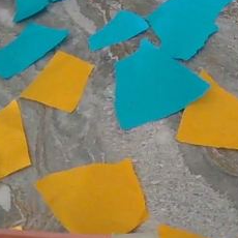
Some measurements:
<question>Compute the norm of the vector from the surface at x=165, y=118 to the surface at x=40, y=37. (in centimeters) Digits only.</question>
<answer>14.2</answer>
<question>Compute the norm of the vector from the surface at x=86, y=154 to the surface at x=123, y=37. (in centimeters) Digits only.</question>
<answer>10.9</answer>
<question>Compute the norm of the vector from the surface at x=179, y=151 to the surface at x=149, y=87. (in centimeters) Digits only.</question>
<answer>5.9</answer>
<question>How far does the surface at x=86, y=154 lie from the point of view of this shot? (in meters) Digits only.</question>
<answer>0.300</answer>
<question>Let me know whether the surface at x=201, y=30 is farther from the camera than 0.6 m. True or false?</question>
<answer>False</answer>
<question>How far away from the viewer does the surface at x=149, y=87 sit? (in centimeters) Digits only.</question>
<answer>31.4</answer>
